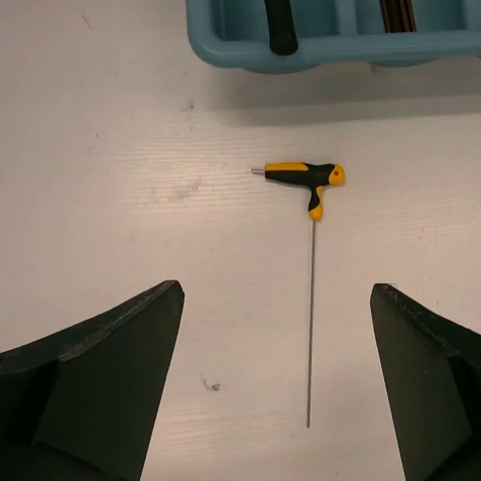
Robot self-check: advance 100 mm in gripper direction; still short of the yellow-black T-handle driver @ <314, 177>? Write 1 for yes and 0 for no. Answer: 1
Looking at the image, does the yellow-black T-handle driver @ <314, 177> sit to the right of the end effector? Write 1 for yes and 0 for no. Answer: 1
